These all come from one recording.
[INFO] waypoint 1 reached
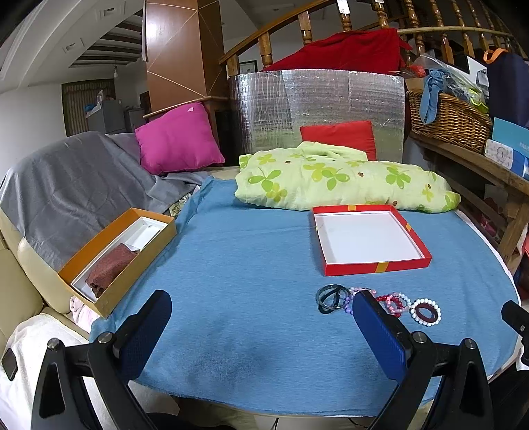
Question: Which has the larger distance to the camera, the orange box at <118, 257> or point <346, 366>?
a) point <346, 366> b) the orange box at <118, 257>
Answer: b

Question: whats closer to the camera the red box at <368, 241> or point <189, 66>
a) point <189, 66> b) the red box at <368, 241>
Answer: b

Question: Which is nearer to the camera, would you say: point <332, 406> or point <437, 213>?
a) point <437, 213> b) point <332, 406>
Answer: b

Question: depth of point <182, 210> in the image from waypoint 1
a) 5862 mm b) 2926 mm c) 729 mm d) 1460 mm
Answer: c

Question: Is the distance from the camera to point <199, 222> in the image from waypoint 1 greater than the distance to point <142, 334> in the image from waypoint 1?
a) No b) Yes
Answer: b

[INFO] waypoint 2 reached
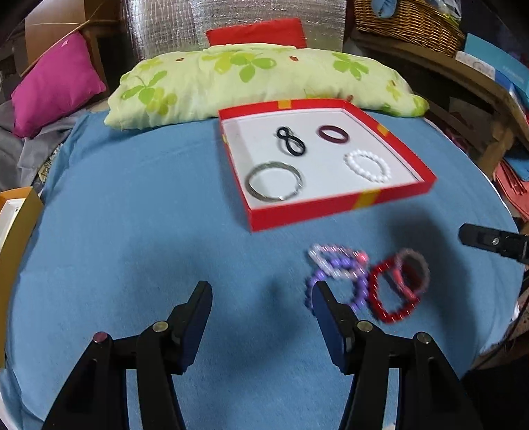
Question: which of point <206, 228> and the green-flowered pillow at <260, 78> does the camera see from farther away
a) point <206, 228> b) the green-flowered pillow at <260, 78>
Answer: b

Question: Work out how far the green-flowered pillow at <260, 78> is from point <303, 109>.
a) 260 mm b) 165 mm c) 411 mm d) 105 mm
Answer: d

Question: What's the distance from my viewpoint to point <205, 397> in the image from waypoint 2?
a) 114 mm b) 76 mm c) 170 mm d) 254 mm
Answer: a

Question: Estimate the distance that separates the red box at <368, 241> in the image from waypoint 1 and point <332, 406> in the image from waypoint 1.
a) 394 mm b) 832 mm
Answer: a

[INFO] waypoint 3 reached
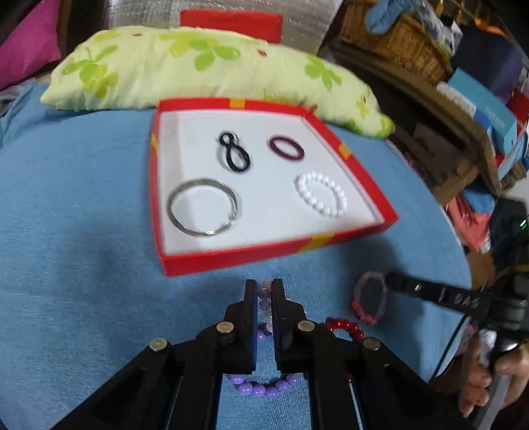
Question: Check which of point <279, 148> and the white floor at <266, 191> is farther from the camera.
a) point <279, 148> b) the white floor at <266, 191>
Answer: a

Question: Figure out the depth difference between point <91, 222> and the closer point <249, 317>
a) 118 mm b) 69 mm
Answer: b

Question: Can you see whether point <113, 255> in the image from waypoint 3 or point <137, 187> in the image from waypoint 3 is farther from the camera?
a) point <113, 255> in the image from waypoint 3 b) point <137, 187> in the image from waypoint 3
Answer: b

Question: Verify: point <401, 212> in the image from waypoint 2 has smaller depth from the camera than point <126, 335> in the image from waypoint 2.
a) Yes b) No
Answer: b

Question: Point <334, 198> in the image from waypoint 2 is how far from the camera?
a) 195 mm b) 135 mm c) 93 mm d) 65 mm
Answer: a

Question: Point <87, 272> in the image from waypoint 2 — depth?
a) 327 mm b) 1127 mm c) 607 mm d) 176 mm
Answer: d

